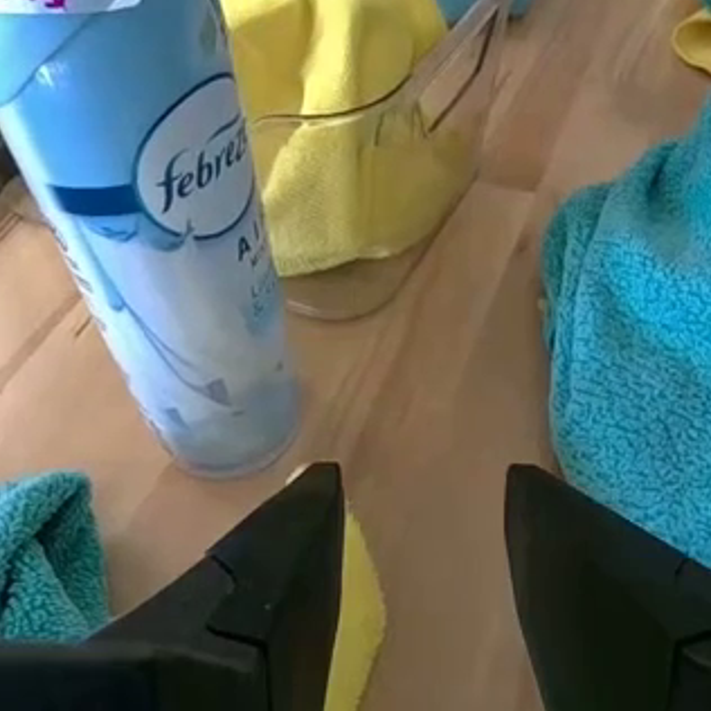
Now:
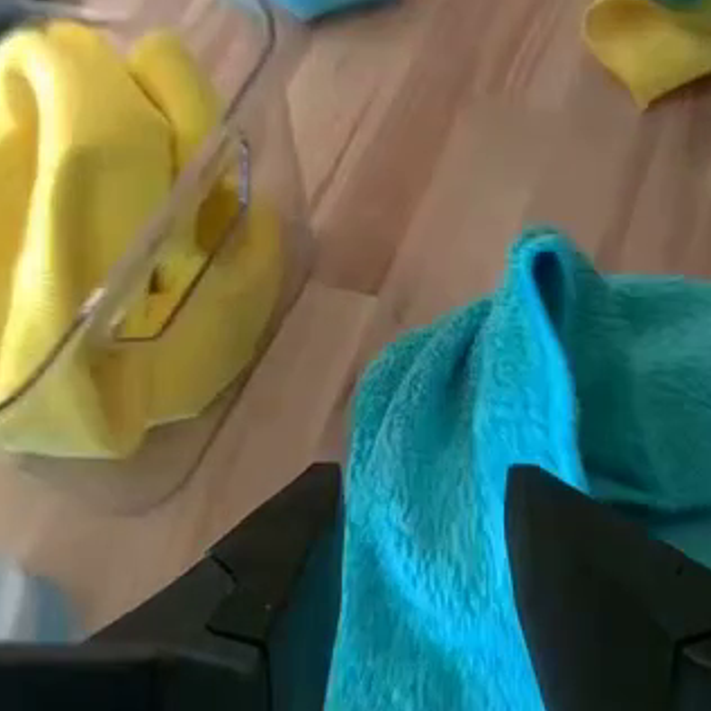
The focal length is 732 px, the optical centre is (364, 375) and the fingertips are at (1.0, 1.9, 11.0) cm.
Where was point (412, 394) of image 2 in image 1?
[628, 188]
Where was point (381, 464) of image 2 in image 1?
[614, 223]
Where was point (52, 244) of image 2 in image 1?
[347, 59]
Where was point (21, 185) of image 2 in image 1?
[302, 33]
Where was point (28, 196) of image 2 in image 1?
[309, 39]
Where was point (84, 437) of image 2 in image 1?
[339, 221]
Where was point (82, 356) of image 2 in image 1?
[357, 131]
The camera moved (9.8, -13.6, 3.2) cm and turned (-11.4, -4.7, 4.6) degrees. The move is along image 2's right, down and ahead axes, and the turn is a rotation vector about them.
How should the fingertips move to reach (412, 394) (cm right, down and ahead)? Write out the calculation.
Match in image 1: (628, 188)
Lens distortion: small
With the camera's turn undone = (628, 188) rotated by (11.4, 4.7, -4.6) degrees = (699, -14)
Disparity in y = -14 − 394 = -408 px
Pixels from centre = -14 − 375 = -389 px
Depth = (focal length × move down − pixels from centre × move ahead) ÷ disparity = (732 × (-13.6) − (-389) × 3.2) ÷ (-408) = (-9955.2 − (-1244.8)) ÷ (-408) = -8710.4 ÷ (-408) = 21.3 cm
Right of the camera = (x − centre x) × depth ÷ focal length = (412 − 364) × 21.3 ÷ 732 = 1.4 cm
Down from the camera = (y − centre y) × depth ÷ focal length = (394 − 375) × 21.3 ÷ 732 = 0.6 cm
Offset = (right, down, depth) − fingertips = (1.4, 0.6, 21.3) − (1.0, 1.9, 11.0) = (0.4, -1.3, 10.3) cm
Between the fingers? no
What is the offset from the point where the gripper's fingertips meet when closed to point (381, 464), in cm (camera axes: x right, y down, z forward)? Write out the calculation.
Match in image 1: (614, 223)
Lens distortion: small
With the camera's turn undone = (614, 223) rotated by (11.4, 4.7, -4.6) degrees = (683, 29)
Disparity in y = 29 − 464 = -435 px
Pixels from centre = 29 − 375 = -346 px
Depth = (focal length × move down − pixels from centre × move ahead) ÷ disparity = (732 × (-13.6) − (-346) × 3.2) ÷ (-435) = (-9955.2 − (-1107.2)) ÷ (-435) = -8848 ÷ (-435) = 20.3 cm
Right of the camera = (x − centre x) × depth ÷ focal length = (381 − 364) × 20.3 ÷ 732 = 0.5 cm
Down from the camera = (y − centre y) × depth ÷ focal length = (464 − 375) × 20.3 ÷ 732 = 2.5 cm
Offset = (right, down, depth) − fingertips = (0.5, 2.5, 20.3) − (1.0, 1.9, 11.0) = (-0.5, 0.6, 9.3) cm
Between the fingers? no
